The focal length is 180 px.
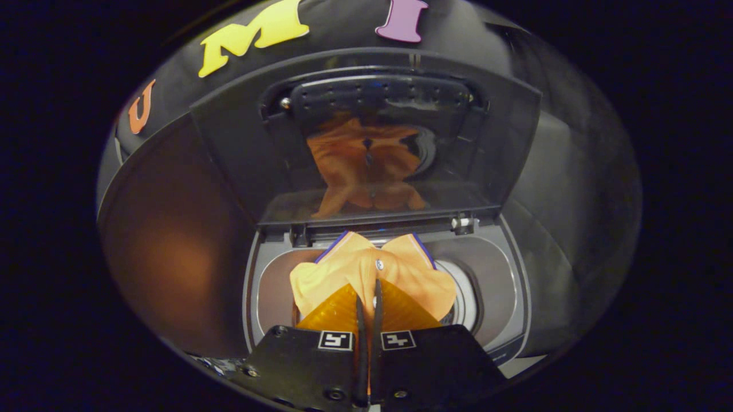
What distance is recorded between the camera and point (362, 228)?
0.23 m

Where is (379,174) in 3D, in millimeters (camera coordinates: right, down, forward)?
(8, -39, 186)

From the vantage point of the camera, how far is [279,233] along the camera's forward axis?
9.06 inches

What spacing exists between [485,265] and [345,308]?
210 millimetres

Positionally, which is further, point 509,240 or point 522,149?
point 509,240

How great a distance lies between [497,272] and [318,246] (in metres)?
0.24

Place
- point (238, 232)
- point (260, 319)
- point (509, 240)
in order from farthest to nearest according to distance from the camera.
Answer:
point (238, 232), point (509, 240), point (260, 319)

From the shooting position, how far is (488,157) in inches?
6.70

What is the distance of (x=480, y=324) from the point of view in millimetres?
170

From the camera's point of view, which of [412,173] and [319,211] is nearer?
[412,173]

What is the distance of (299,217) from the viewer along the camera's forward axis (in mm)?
218

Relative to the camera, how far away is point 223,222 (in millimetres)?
215

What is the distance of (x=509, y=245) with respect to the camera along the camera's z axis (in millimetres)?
189

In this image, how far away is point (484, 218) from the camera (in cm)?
22.1

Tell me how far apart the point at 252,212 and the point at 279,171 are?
0.09 m

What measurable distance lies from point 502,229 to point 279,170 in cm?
29.2

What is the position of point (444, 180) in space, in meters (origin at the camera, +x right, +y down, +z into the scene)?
(0.080, -0.035, 0.191)

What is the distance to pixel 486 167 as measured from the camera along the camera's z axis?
0.18 metres

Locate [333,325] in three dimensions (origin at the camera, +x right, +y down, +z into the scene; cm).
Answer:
(-2.0, 7.1, 7.6)

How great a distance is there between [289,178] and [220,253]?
179 millimetres

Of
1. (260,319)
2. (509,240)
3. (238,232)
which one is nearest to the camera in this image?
(260,319)

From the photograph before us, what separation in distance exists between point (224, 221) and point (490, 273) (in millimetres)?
400

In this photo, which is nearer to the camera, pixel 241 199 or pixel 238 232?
pixel 241 199
